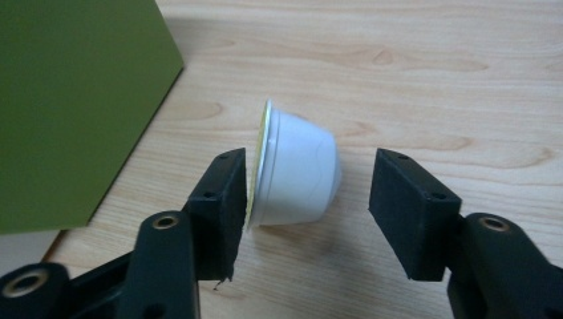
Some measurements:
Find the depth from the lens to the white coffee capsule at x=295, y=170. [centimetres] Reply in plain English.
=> Looking through the camera, the white coffee capsule at x=295, y=170 is about 8.8 centimetres away.
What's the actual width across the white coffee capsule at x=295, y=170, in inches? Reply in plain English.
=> From the image, the width of the white coffee capsule at x=295, y=170 is estimated at 1.1 inches.
